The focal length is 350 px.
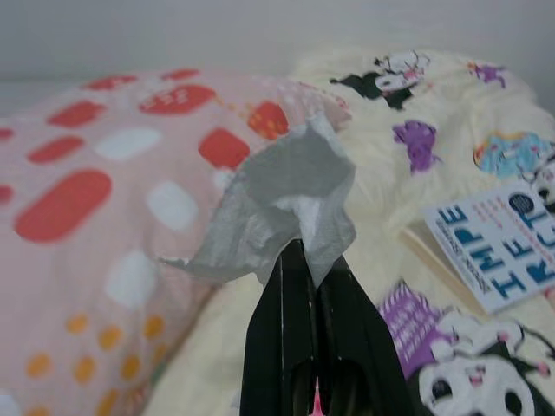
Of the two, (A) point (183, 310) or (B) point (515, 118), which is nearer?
(A) point (183, 310)

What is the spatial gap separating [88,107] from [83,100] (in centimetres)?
1.9

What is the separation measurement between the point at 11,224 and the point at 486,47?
100.7cm

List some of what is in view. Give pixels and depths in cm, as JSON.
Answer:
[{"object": "crumpled tissue", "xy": [283, 212], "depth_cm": 10.8}]

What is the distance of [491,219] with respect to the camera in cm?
46.0

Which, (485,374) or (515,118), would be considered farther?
(515,118)

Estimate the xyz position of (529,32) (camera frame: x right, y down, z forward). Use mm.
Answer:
(600, -407, 839)

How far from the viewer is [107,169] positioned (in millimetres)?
303

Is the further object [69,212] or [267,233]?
[69,212]

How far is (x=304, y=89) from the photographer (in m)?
0.534

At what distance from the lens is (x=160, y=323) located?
255 mm

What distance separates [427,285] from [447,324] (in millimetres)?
51

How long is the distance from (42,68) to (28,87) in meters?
0.070

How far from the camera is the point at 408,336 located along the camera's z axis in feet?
1.081

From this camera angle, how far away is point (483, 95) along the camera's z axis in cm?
72.8

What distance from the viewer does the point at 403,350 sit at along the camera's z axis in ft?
1.042

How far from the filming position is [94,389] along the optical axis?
215mm

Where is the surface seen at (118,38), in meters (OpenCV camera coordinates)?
(-0.392, -0.402, 0.854)
